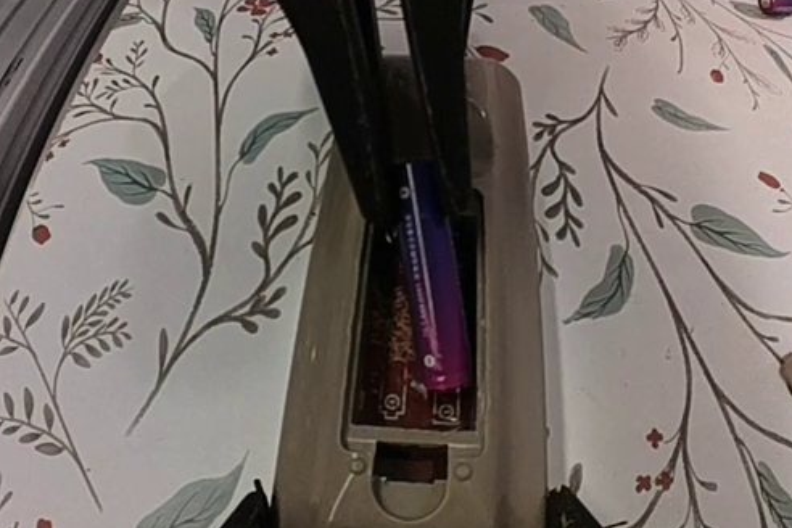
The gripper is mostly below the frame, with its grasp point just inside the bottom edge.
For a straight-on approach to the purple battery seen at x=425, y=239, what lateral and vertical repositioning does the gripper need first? Move 0.1 inches to the right and 1.7 inches up to align with the purple battery seen at x=425, y=239.
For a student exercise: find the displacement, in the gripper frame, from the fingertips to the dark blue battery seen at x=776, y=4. It needs 6.7 inches to the right, 3.9 inches up and 6.2 inches forward.
